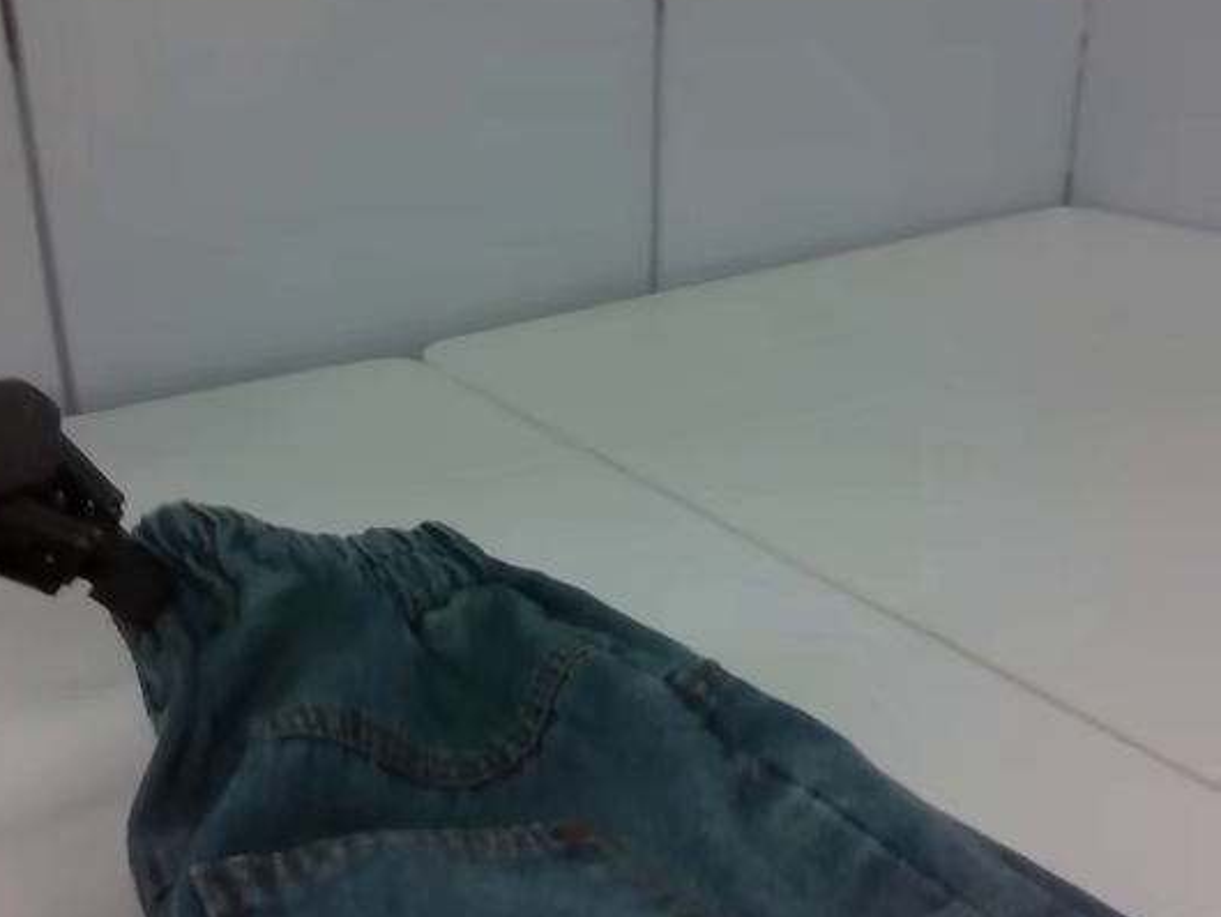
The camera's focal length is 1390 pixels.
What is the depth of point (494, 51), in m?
0.823
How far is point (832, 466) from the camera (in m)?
0.663
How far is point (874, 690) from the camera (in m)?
0.480
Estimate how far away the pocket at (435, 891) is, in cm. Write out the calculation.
Physical size ≈ 12.2 cm
Edges: (199, 891), (669, 891)
Size in the image = 669 − 199 = 470 px
Distance = focal length × physical size ÷ size in the image = 1390 × 12.2 ÷ 470 = 36.1 cm
